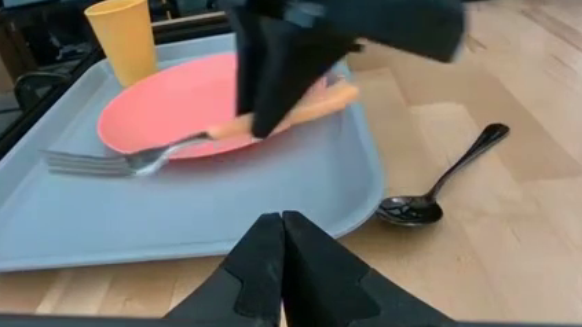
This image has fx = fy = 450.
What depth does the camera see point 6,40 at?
approx. 113.4 inches
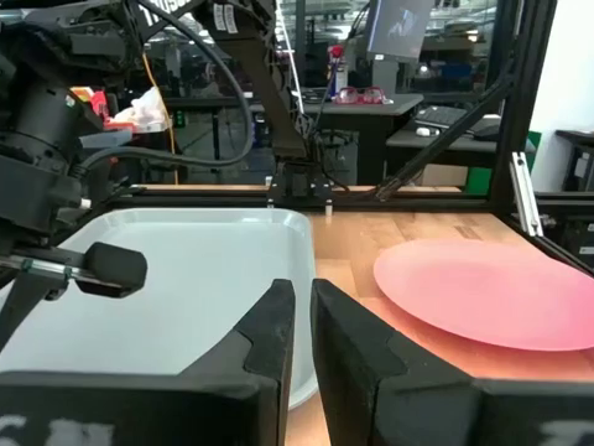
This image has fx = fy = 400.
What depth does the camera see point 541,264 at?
approx. 21.8 inches
